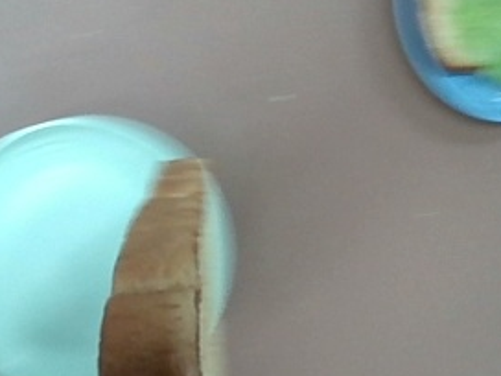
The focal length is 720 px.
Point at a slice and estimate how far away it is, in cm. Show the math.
Pixel: (157, 360)
Edges: (100, 354), (203, 354)
Apparent size = 203 - 100 = 103 px
Physical size ≈ 1.9 cm
Distance = focal length × physical size / apparent size = 720 × 1.9 / 103 = 13.3 cm
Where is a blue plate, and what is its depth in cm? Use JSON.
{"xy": [479, 98], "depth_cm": 54.9}
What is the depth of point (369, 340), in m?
0.583
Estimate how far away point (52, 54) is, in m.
0.495
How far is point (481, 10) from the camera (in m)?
0.531
